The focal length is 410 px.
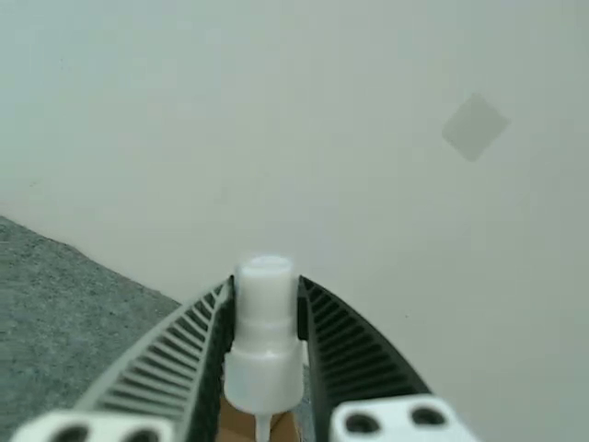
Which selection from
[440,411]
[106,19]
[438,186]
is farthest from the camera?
[438,186]

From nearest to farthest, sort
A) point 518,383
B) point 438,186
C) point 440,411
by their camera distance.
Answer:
1. point 440,411
2. point 438,186
3. point 518,383

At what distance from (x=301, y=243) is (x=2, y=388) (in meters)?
0.313

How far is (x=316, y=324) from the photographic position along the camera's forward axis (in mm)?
110

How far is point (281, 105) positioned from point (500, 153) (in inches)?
10.15

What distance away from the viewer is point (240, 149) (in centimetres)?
45.0

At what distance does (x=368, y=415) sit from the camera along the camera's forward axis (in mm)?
73

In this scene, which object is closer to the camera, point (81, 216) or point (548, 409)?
point (81, 216)

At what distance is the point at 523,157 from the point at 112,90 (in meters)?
0.455

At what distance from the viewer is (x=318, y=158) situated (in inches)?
18.14

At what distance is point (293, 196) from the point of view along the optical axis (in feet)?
1.558

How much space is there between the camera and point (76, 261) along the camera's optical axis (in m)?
0.460

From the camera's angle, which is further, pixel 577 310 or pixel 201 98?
pixel 577 310

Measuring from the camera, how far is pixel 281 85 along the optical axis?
0.428m

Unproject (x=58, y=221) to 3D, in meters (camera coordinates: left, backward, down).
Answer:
(0.260, -0.461, -0.003)

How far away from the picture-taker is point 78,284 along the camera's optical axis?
0.432m

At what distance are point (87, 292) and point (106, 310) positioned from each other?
0.029 metres

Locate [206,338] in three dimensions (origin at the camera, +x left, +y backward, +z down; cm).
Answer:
(2.1, -10.1, 2.8)

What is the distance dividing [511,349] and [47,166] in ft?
2.080

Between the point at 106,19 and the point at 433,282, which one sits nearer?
the point at 106,19

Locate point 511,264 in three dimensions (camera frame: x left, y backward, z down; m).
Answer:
(-0.280, -0.535, 0.053)

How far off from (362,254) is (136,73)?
1.051ft

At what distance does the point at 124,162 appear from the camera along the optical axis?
0.444 meters
